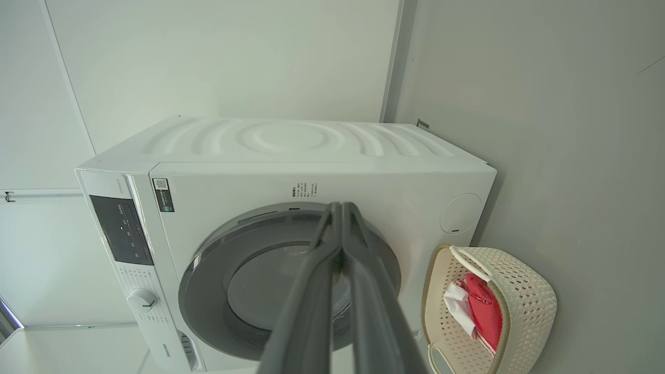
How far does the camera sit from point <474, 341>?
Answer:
23.4 inches or so.
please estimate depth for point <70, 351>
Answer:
Approximately 46.5 inches.
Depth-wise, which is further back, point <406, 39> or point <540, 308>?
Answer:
Point <406, 39> sits farther back.
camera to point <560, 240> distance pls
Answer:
That's 17.4 inches.
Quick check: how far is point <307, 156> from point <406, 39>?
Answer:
Straight line: 26.7 inches.
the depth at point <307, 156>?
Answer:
It's about 21.0 inches away.
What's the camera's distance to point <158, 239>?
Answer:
Looks like 18.6 inches.
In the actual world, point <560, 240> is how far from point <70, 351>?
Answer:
About 77.4 inches apart.
